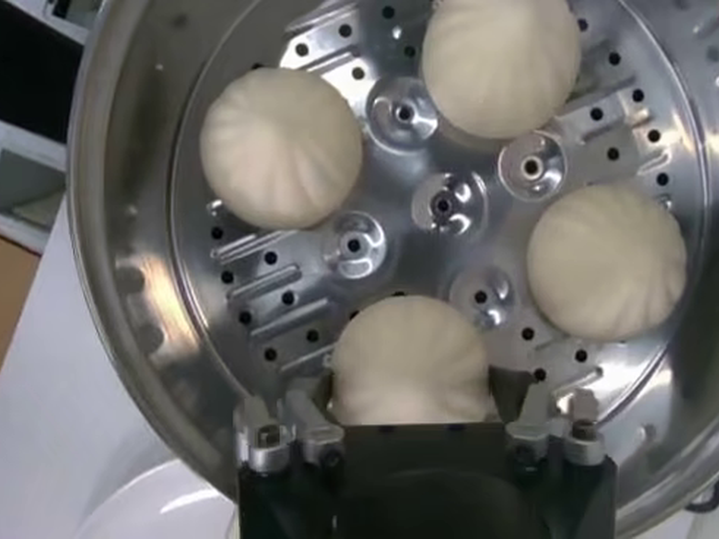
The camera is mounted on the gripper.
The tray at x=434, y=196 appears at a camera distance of 230 millimeters.
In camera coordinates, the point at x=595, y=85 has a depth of 219 millimeters.
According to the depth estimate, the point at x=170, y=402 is 180 millimeters from the camera.
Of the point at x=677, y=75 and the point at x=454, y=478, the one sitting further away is the point at x=677, y=75.
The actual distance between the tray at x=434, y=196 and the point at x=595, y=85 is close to 92 millimeters.
